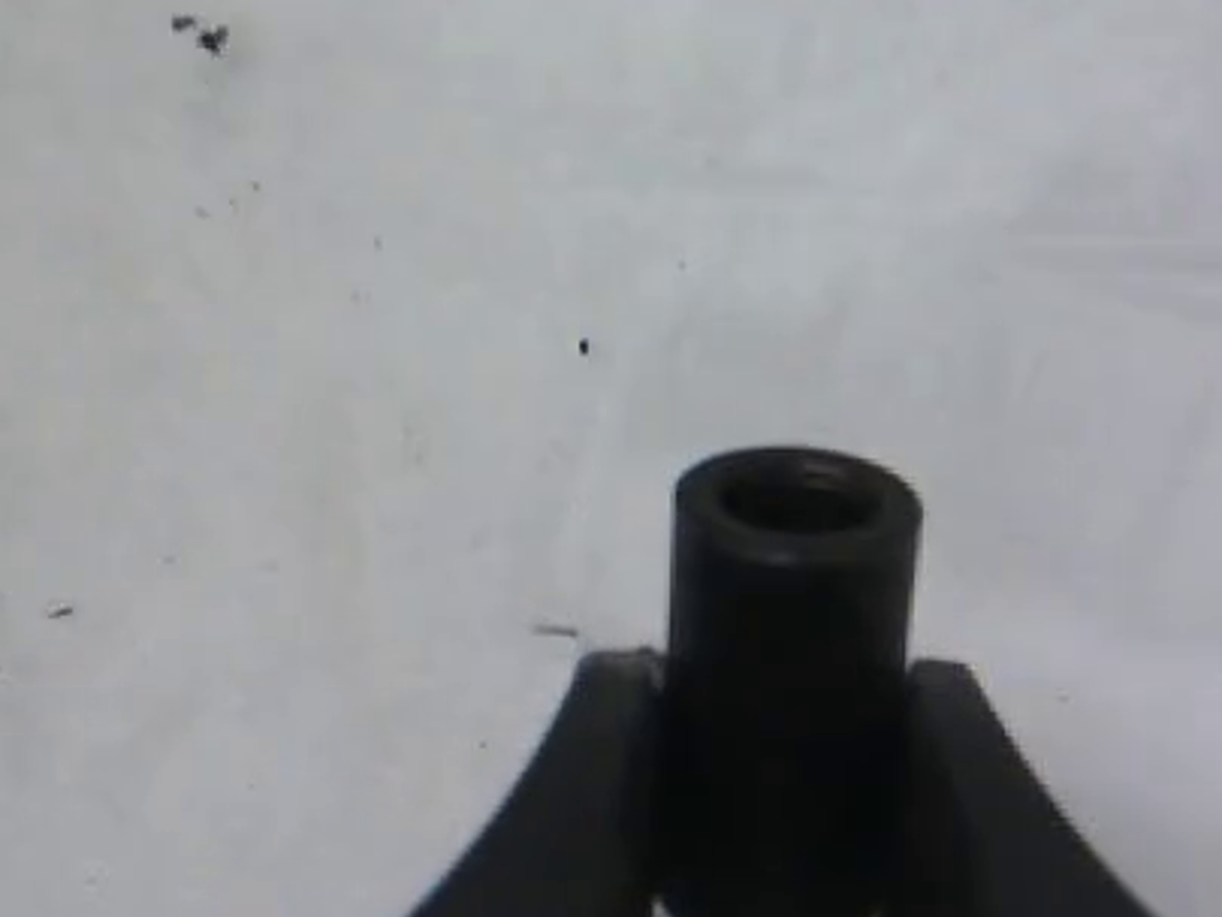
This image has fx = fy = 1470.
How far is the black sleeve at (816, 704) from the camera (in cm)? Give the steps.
Actual size ≈ 1.7 cm
Edges: (669, 696), (901, 709)
Apparent size = √((901 - 669)² + (709 - 696)²) = 232 px
Distance from the camera = focal length · actual size / apparent size = 1470 · 1.7 / 232 = 10.8 cm
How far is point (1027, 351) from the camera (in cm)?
23.9
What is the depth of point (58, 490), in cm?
23.1
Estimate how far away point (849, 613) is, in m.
0.10
